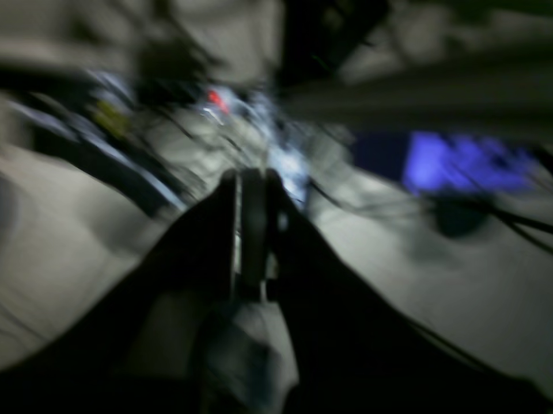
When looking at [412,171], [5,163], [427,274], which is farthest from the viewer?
[427,274]

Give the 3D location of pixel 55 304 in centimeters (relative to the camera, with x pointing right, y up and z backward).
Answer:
(-66.0, -29.2, -87.5)

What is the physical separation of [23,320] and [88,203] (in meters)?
0.434

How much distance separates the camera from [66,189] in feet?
2.617

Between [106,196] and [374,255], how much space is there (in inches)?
33.03

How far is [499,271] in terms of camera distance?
113.7 cm

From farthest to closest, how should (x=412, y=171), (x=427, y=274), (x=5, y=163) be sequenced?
(x=427, y=274) > (x=5, y=163) > (x=412, y=171)

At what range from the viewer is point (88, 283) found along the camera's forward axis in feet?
2.878

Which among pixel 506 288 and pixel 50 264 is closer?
pixel 50 264

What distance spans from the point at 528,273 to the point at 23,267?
1.631 m

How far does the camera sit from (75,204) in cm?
81.2

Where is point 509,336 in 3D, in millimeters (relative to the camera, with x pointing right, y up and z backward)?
(853, -477, -1209)

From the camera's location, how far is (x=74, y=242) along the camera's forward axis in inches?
33.03

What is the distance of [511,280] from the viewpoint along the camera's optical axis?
115.5cm

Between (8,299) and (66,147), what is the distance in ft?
1.692

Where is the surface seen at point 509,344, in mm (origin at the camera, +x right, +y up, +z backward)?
(860, -513, -1219)

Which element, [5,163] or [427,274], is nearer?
[5,163]

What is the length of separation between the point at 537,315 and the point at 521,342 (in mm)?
120

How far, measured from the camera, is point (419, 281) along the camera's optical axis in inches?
43.46

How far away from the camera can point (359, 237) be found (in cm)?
102.9

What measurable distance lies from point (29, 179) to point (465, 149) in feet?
3.127

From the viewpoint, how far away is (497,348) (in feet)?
3.988

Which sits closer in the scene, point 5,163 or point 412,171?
point 412,171
